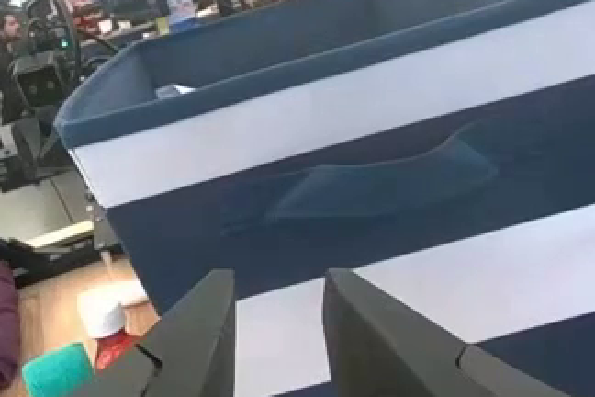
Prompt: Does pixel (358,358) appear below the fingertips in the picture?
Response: yes

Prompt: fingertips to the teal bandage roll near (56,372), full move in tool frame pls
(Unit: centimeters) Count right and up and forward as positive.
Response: (-15.2, -26.3, 31.8)

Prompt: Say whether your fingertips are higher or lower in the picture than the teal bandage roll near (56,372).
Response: higher

